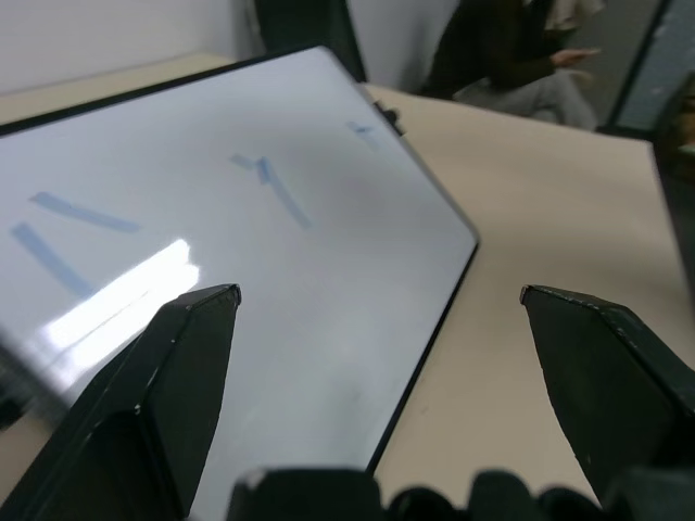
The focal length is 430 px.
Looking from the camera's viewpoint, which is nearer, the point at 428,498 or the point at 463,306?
the point at 428,498

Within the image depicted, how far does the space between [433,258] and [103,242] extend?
0.675 feet

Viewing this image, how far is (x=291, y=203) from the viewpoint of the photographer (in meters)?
0.24

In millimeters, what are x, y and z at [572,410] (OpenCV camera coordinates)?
(43, 28, 81)

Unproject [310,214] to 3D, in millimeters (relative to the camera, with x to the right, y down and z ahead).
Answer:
(-21, -28, 242)

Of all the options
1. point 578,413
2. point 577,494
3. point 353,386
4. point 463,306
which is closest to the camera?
point 577,494

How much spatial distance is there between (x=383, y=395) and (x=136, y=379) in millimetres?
174

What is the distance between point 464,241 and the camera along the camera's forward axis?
1.104 feet

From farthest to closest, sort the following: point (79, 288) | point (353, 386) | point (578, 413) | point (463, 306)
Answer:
point (463, 306) → point (353, 386) → point (79, 288) → point (578, 413)

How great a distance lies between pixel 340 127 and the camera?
297mm

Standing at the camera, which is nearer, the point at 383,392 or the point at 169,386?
the point at 169,386

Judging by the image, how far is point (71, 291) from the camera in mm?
153

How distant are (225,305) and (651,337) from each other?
8.0 cm

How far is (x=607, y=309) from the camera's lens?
76 mm

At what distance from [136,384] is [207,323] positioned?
2.1cm

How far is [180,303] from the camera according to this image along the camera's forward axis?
79 millimetres

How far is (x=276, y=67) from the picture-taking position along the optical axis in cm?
27.6

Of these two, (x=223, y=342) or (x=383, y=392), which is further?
(x=383, y=392)

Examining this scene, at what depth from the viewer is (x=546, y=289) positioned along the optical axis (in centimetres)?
9.5

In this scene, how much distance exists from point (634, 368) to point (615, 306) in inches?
0.57

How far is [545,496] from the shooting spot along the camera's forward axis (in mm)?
56

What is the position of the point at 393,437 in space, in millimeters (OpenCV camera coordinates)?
(22, 84, 207)

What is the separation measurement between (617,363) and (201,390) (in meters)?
0.07
